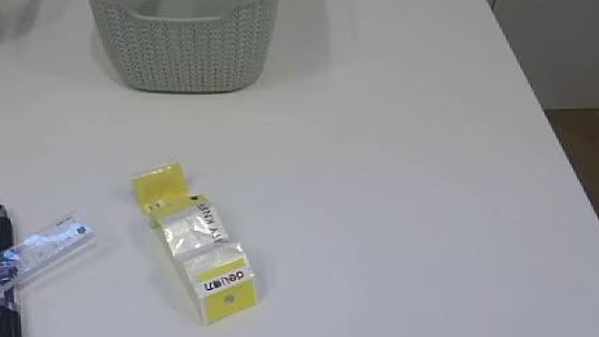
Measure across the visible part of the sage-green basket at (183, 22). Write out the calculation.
Actual size ≈ 13.6 cm
Edge pixels: (97, 24), (272, 24)
Size in the image = 272 - 97 = 175 px
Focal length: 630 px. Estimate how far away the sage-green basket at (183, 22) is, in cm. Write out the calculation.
Distance from the camera = focal length * actual size / size in the image = 630 * 13.6 / 175 = 49.0 cm
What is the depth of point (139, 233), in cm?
44.2
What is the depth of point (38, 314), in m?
0.403
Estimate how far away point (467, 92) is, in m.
0.528
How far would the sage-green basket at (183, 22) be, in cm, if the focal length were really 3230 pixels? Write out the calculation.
Distance from the camera = focal length * actual size / size in the image = 3230 * 13.6 / 175 = 251.0 cm
